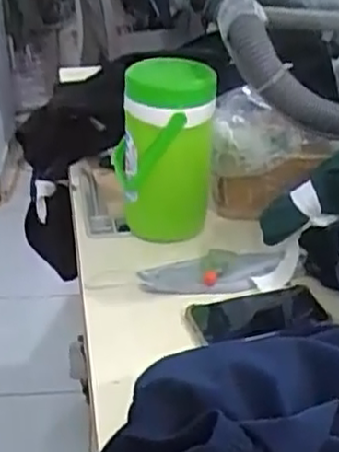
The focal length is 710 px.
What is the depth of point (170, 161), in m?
0.858
